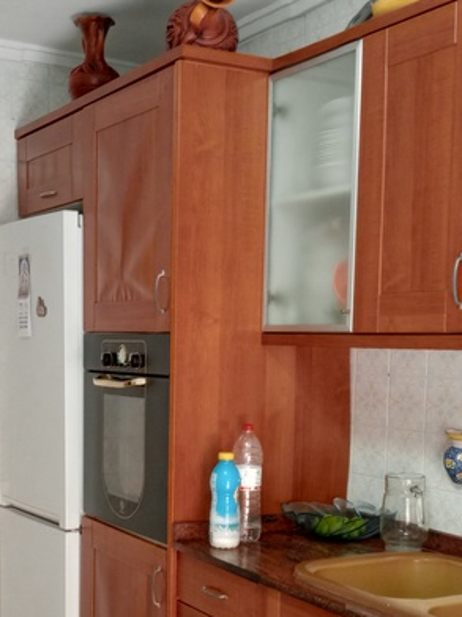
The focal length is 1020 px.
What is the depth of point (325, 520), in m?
2.835
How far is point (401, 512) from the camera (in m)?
2.602
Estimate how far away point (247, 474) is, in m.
2.731
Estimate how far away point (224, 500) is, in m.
2.653
